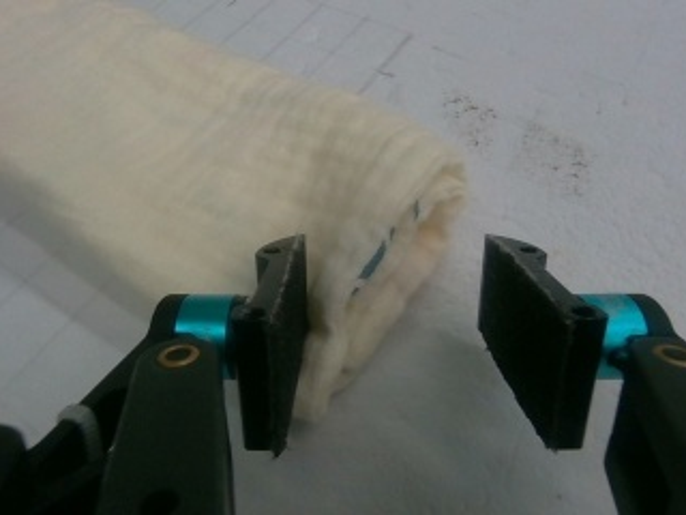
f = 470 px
The surface at 67,234 is how far from the camera? (in cm)
=> 13.1
How far does the surface at 513,166 lie from the point of view of this shot? (in cm)
=> 13.8
I want to know how far the surface at 211,140 is from the camera. (in cm)
=> 12.4
